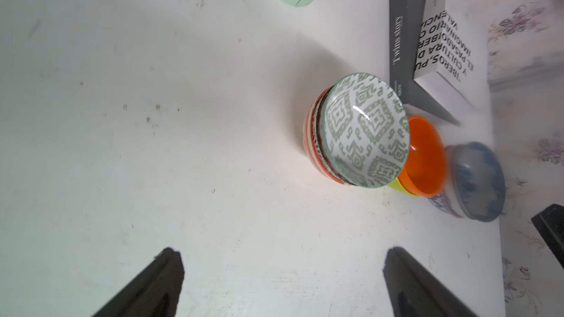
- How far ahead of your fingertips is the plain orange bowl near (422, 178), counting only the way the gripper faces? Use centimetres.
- roughly 23.0 cm
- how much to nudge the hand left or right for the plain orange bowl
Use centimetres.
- 21.5 cm right
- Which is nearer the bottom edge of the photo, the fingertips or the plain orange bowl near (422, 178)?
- the fingertips
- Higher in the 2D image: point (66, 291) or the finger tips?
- the finger tips
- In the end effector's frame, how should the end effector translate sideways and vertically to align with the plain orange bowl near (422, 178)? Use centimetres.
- 21.5 cm right / 14.5 cm down
